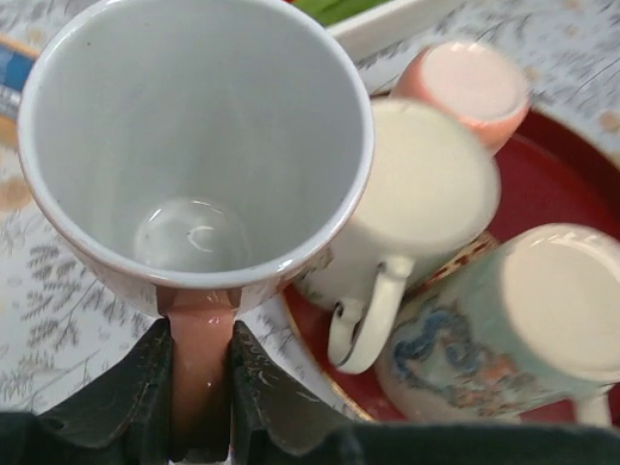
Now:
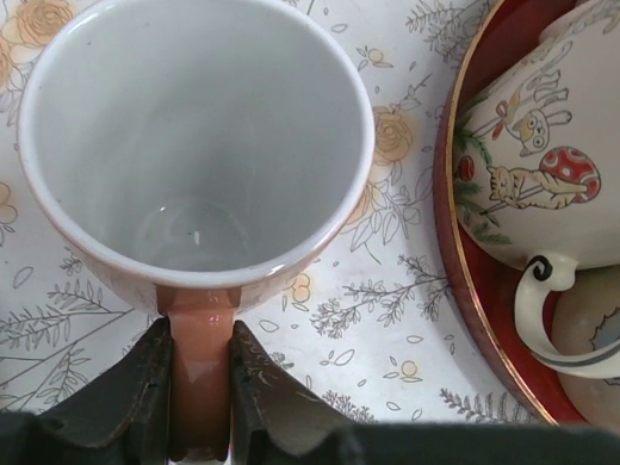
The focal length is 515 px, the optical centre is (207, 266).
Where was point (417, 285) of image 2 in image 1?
[272, 334]
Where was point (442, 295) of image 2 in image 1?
[291, 339]
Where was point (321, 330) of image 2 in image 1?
hidden
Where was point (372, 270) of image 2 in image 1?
hidden
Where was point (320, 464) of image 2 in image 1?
on the gripper
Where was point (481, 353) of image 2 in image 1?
[323, 377]
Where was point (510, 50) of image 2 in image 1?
hidden
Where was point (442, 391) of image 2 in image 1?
hidden
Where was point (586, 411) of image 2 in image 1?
[402, 410]
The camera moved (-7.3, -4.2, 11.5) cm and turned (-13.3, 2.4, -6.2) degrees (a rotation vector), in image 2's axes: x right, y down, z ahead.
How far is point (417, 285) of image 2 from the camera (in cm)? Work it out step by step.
Match in image 1: (272, 334)
Lens distortion: small
Without the rotation = (272, 334) rotated by (13.3, -2.4, 6.2) degrees = (249, 219)
Shift in x = 249 - 417 = -168 px
Pixels from centre = 249 - 207 = 42 px
Depth = (focal length * move right - pixels from centre * move ahead) / shift = (515 * (-7.3) - 42 * 11.5) / (-168) = (-3759.5 - 483) / (-168) = -4242.5 / (-168) = 25.3 cm
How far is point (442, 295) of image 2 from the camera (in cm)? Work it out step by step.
Match in image 1: (291, 339)
Lens distortion: small
Without the rotation = (291, 339) rotated by (13.3, -2.4, 6.2) degrees = (267, 226)
Shift in x = 267 - 442 = -175 px
Pixels from centre = 267 - 207 = 60 px
Depth = (focal length * move right - pixels from centre * move ahead) / shift = (515 * (-7.3) - 60 * 11.5) / (-175) = (-3759.5 - 690) / (-175) = -4449.5 / (-175) = 25.4 cm
